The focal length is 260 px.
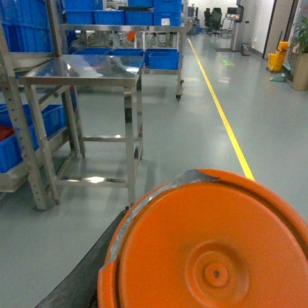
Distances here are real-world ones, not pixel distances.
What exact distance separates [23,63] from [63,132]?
0.72 m

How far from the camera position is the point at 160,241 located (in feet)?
0.26

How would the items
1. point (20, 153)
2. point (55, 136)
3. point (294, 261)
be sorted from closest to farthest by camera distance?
1. point (294, 261)
2. point (20, 153)
3. point (55, 136)

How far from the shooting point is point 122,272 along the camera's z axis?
73 mm

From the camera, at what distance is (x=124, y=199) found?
1.67 meters

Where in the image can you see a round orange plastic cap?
(215, 247)

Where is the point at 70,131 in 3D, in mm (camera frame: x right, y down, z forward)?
(-631, -167, 1961)

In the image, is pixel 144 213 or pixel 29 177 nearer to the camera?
pixel 144 213

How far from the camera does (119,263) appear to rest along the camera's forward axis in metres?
0.07

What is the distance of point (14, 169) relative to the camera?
127.8 cm

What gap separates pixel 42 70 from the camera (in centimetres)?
131.0

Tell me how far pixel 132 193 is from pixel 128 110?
0.53m

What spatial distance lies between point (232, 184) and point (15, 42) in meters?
1.66

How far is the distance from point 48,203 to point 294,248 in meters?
1.67

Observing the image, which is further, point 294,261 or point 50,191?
point 50,191

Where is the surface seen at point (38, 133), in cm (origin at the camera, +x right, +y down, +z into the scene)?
(-59.7, -10.7, 133.6)

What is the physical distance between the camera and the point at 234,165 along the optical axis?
2048mm

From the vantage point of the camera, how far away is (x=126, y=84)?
118.8 centimetres
